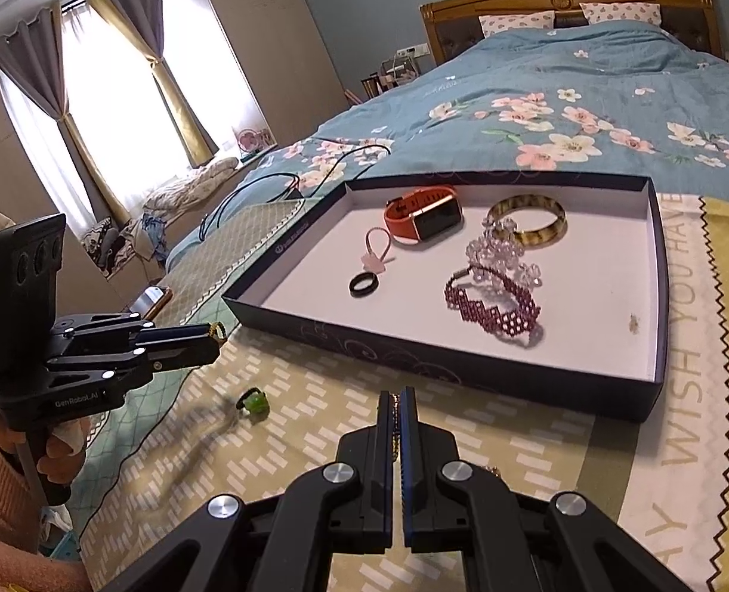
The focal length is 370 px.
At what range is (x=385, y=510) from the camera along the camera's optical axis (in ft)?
0.229

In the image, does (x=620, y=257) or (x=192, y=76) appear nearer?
(x=620, y=257)

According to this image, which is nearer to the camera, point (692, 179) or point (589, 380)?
point (589, 380)

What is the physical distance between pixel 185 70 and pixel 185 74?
0.039 metres

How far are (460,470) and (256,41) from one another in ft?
9.342

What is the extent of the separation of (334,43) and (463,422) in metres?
3.114

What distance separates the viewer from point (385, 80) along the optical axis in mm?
2249

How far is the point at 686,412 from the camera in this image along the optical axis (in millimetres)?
113

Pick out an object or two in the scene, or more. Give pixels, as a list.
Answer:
- green ring (255, 403)

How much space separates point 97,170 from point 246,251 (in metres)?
2.219

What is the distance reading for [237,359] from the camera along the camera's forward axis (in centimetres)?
26.9

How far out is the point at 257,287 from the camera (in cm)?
31.2

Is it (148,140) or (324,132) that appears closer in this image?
(324,132)

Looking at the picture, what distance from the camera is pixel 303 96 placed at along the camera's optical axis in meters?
2.478

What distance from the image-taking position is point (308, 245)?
1.164ft

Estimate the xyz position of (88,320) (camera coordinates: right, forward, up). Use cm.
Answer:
(-21.0, 22.0, -1.6)

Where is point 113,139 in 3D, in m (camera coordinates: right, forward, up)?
(-1.685, 1.849, 1.045)

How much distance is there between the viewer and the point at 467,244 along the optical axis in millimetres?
269
